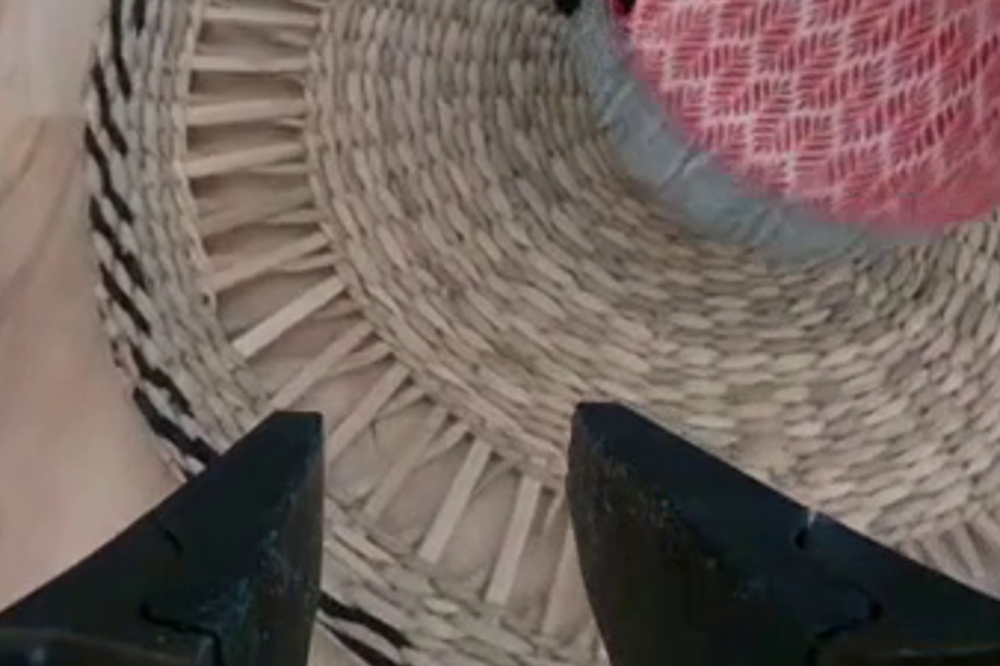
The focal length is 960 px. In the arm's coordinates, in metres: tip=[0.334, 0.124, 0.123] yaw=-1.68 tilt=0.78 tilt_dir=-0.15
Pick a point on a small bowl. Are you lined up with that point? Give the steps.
Small bowl: pixel (850, 22)
Going straight down, the gripper lands at: (392, 560)
Offset right in the image: about 0.126 m
Offset up in the image: about 0.142 m
Image right, in the arm's axes = (cos(yaw), sin(yaw)) = (cos(-1.68), sin(-1.68)) = (-0.109, -0.994)
Image up, in the arm's axes = (-sin(yaw), cos(yaw)) = (0.994, -0.109)
Move = offset right * image right + offset up * image up = 0.126 * (-0.109, -0.994) + 0.142 * (0.994, -0.109) = (0.127, -0.141) m
Goal = tip + move = (0.334, 0.124) + (0.127, -0.141) = (0.461, -0.017) m
Length of the move = sqrt(0.127^2 + (-0.141)^2) = 0.190 m
Lined up (within 0.02 m)? 0.190 >= 0.02, so no
